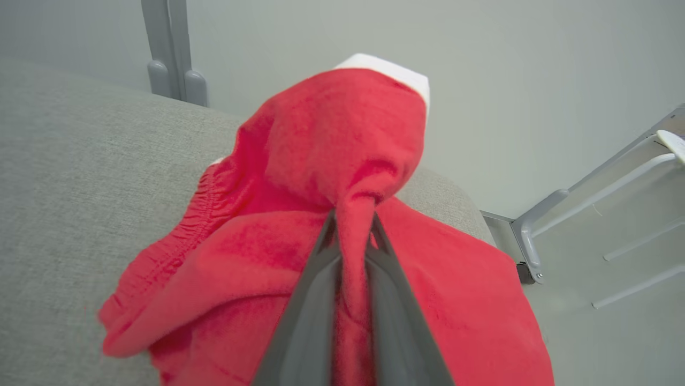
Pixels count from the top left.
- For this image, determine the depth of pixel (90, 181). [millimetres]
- approximately 188 mm
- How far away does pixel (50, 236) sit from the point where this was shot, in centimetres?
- approximately 15.6 cm
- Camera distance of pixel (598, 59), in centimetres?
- approximately 47.3 cm
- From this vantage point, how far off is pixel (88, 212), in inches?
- approximately 6.8 in
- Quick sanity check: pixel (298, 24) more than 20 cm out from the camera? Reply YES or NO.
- YES
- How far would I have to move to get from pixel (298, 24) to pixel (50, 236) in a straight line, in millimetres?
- approximately 446 mm
